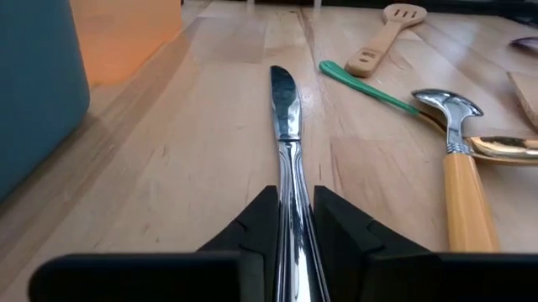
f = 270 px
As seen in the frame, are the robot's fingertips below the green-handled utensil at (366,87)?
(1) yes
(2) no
(1)
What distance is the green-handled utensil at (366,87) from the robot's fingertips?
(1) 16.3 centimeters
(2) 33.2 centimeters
(1)
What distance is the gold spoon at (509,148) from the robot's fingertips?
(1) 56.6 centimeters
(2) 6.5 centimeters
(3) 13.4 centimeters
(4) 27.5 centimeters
(3)
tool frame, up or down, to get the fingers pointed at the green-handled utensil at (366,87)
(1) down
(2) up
(2)
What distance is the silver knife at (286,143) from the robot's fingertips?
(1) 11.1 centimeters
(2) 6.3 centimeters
(2)
